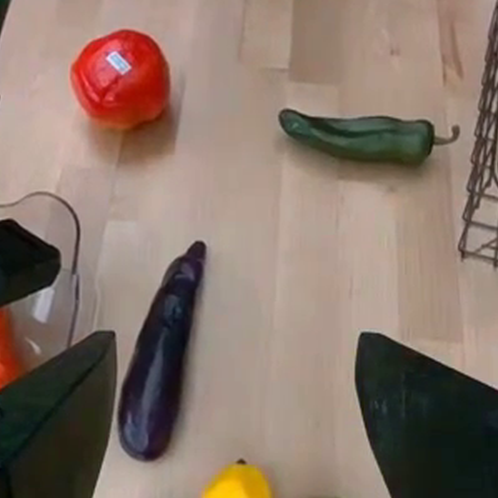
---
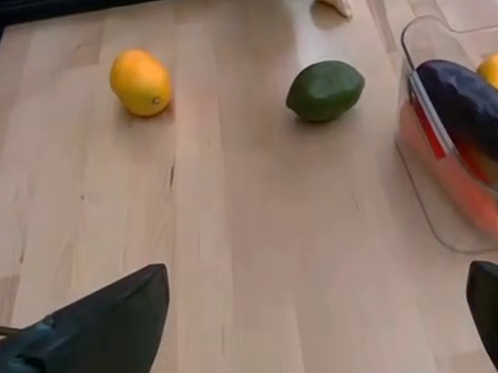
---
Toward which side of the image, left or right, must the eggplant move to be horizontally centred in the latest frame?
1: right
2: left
2

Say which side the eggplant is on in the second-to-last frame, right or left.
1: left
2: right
1

